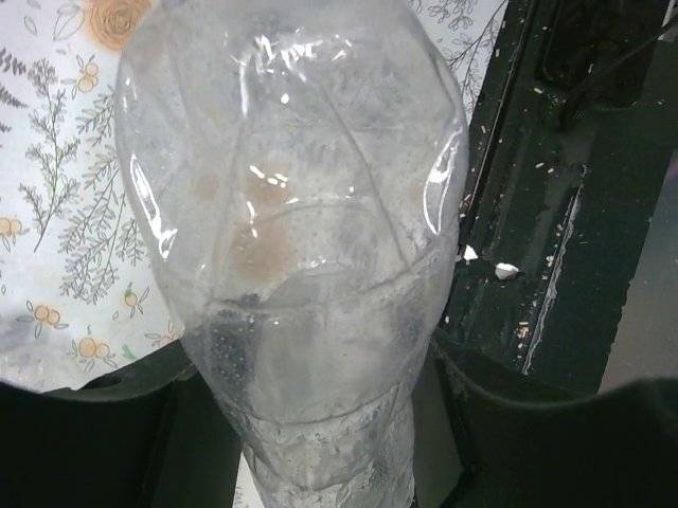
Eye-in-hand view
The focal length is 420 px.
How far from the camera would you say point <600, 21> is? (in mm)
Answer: It's about 272mm away.
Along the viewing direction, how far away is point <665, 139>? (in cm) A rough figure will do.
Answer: Around 28cm.
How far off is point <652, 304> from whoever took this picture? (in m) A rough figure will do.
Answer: 0.28m or so.
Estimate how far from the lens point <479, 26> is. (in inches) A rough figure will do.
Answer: It's 11in away.
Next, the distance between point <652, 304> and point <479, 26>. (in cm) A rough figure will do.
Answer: 22cm
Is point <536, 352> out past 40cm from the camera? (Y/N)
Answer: N
